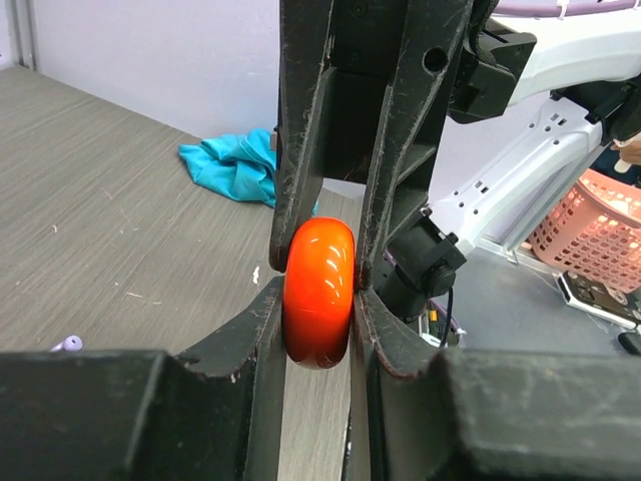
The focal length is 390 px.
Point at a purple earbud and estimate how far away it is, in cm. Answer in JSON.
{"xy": [72, 341], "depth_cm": 36.8}
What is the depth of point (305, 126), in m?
0.133
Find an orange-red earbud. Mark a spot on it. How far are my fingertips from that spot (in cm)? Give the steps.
Where the fingertips would meet: pixel (314, 287), depth ≈ 14.9 cm
Orange-red earbud: pixel (318, 275), depth ≈ 11.8 cm
Ahead = object depth - fingertip depth = 11.8 - 14.9 = -3.1 cm
Right of the fingertips ≈ 0.2 cm
Down from the fingertips ≈ -0.7 cm
Distance = √(ahead² + right² + down²) = √((-3.1)² + 0.2² + (-0.7)²) = 3.2 cm
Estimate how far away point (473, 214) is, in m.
0.440
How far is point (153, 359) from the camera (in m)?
0.041
